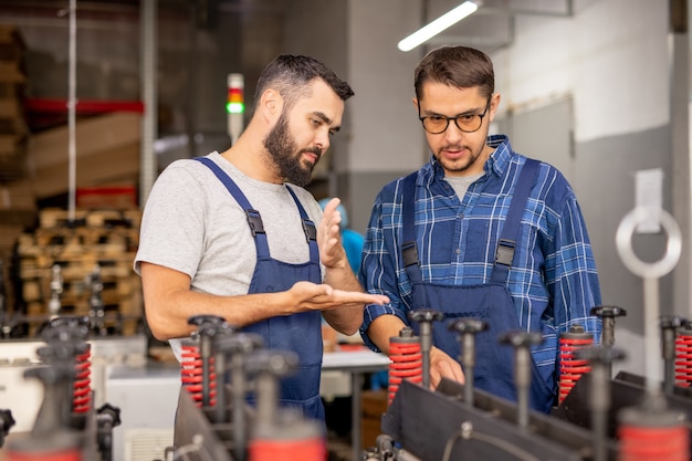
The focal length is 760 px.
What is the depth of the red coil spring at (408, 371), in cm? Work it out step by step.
Edges: (392, 337), (390, 404)
Actual size ≈ 12.7 cm
Size in pixels = √((392 − 390)² + (404 − 337)²) = 67 px
Distance from the camera = focal length × actual size / size in pixels = 760 × 12.7 / 67 = 144.1 cm
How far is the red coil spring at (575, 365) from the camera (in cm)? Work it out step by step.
Edges: (563, 332), (561, 404)
Actual size ≈ 14.0 cm
Size in pixels = √((563 − 561)² + (404 − 332)²) = 72 px
Distance from the camera = focal length × actual size / size in pixels = 760 × 14.0 / 72 = 147.8 cm
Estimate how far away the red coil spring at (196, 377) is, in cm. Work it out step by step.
Edges: (195, 342), (198, 407)
Actual size ≈ 11.7 cm
Size in pixels = √((198 − 195)² + (407 − 342)²) = 65 px
Distance from the camera = focal length × actual size / size in pixels = 760 × 11.7 / 65 = 136.8 cm
